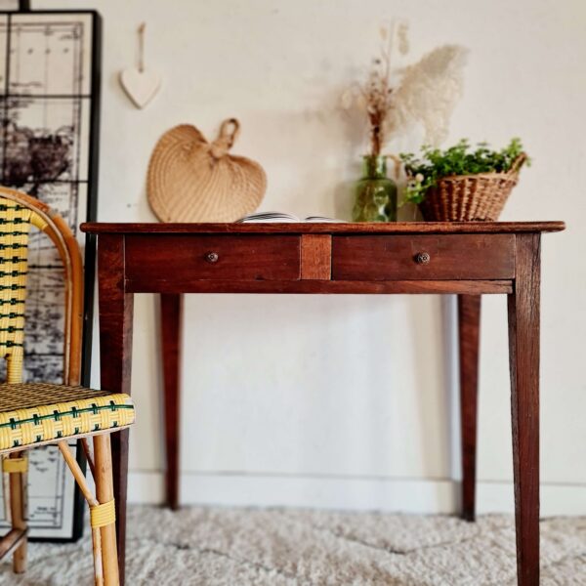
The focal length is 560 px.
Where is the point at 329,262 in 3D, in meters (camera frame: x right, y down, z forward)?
(0.08, -0.07, 1.19)

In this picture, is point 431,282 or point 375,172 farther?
point 375,172

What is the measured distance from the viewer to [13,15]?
1.69 metres

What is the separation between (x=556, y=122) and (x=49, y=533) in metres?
1.86

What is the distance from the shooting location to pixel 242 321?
1735 mm

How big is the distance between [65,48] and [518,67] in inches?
53.1

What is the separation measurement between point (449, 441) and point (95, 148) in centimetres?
138

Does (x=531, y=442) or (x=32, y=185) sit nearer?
(x=531, y=442)

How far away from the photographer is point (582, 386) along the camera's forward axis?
1.67m

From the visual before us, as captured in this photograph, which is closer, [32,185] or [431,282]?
[431,282]

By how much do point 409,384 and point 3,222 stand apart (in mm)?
1203

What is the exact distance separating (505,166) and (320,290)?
609mm

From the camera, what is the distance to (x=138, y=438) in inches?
68.8

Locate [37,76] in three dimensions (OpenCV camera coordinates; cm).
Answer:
(-77, -65, 169)

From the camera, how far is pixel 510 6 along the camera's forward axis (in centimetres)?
165

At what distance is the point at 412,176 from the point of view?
149cm

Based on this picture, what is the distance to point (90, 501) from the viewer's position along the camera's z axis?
3.38ft

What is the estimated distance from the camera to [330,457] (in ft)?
5.67

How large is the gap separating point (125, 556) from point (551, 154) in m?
1.59

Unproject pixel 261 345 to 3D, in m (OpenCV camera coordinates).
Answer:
(-0.10, 0.16, 1.73)

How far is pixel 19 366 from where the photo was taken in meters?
1.32
